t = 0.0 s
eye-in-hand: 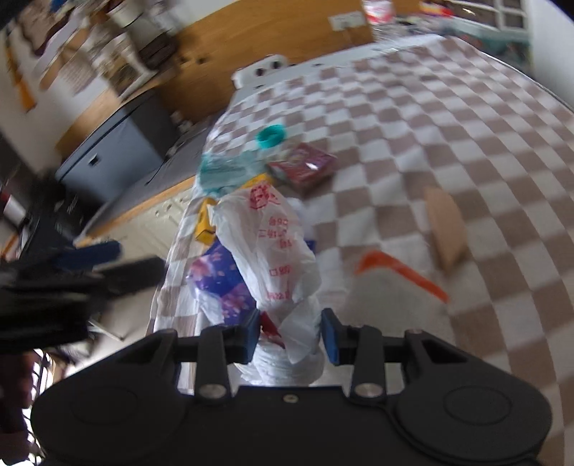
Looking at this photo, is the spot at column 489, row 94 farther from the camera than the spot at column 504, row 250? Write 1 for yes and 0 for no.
1
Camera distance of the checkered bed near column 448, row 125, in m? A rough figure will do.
Approximately 0.28 m.
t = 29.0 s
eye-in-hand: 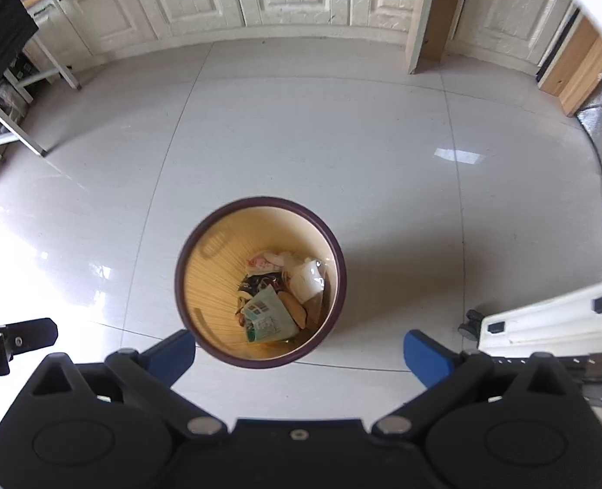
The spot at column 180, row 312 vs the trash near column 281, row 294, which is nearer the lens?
The spot at column 180, row 312.
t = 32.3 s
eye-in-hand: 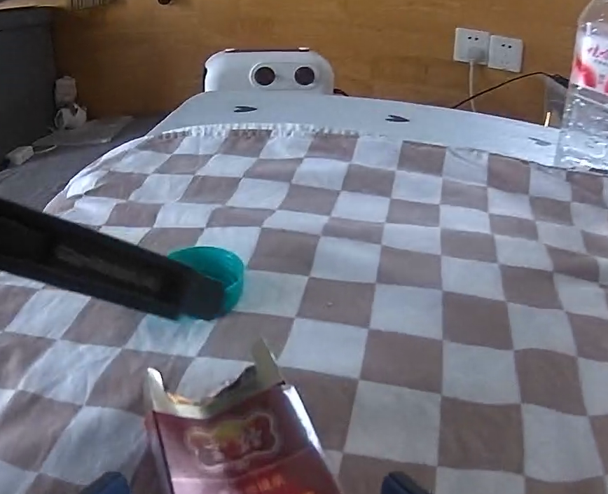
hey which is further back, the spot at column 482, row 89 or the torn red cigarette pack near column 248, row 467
The spot at column 482, row 89 is more distant.
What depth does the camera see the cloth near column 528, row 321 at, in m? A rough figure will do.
0.27 m or so.
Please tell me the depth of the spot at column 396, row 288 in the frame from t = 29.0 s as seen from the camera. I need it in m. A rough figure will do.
0.66 m, roughly.
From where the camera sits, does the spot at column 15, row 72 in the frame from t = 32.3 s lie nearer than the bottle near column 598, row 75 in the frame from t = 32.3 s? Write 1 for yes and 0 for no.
0
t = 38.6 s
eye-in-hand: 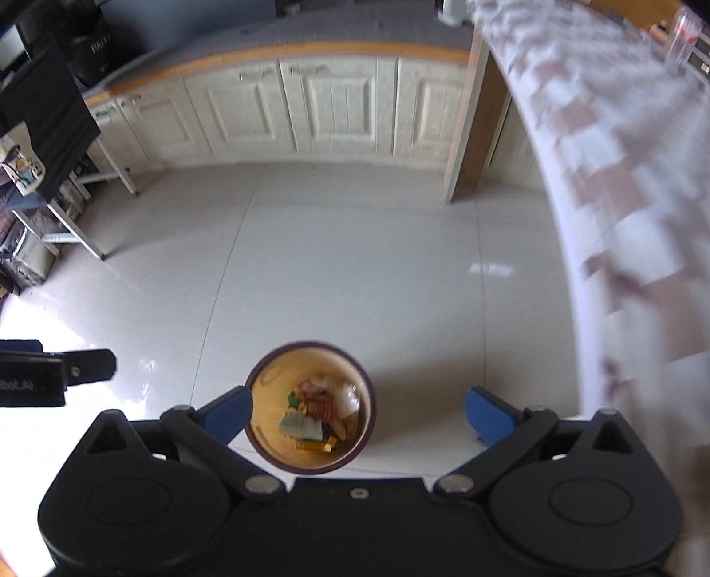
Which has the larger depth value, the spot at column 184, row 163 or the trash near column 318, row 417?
I'd go with the spot at column 184, row 163.
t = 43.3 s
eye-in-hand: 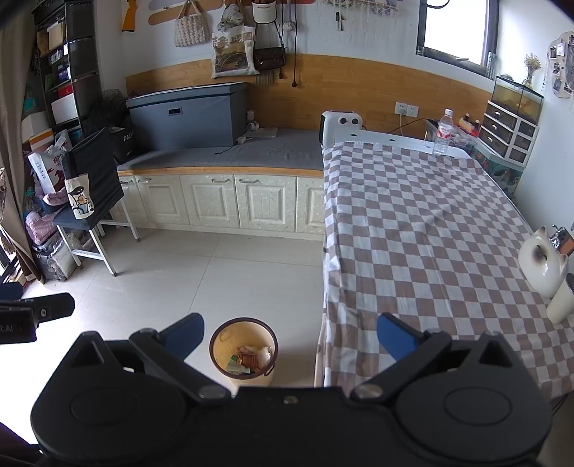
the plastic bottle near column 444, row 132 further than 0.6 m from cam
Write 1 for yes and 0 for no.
1
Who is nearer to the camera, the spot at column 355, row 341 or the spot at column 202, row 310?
The spot at column 355, row 341 sits closer.
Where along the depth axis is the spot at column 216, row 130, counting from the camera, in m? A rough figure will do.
I'd estimate 1.42 m.
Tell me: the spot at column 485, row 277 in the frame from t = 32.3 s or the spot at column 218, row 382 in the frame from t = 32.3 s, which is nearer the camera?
The closer one is the spot at column 218, row 382 in the frame from t = 32.3 s.
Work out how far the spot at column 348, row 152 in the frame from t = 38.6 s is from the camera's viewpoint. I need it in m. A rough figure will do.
Close to 1.07 m.
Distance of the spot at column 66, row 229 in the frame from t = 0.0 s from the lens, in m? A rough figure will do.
It's roughly 1.15 m from the lens.
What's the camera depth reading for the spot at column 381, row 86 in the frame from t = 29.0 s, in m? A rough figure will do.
About 0.84 m.
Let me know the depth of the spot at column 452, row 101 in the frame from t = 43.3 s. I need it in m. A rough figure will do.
1.41 m.
